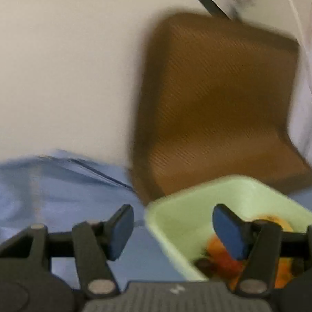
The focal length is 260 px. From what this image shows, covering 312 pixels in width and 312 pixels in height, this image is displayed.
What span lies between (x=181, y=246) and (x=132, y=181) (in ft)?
0.48

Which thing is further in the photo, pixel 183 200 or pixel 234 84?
pixel 234 84

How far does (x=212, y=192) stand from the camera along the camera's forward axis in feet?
1.04

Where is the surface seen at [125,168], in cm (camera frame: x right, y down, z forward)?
(-5.0, 2.1, 41.0)

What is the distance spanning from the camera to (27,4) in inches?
9.89

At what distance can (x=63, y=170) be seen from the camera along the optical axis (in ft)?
1.19

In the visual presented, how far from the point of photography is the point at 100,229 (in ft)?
0.34

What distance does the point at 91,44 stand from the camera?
31.4 centimetres

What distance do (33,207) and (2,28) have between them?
0.787 ft

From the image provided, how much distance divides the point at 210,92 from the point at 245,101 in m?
0.09

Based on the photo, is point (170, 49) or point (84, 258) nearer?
point (84, 258)

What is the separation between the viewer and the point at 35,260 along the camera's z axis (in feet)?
0.23

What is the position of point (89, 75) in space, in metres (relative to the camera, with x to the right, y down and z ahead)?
(-0.094, -0.111, 0.333)

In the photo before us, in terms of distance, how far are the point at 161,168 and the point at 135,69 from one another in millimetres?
168

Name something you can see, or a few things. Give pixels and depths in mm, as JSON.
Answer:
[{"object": "pale green bowl", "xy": [243, 189], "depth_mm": 333}]

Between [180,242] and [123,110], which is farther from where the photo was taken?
[123,110]

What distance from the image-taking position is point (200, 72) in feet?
1.22

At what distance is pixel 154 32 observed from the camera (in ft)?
1.03
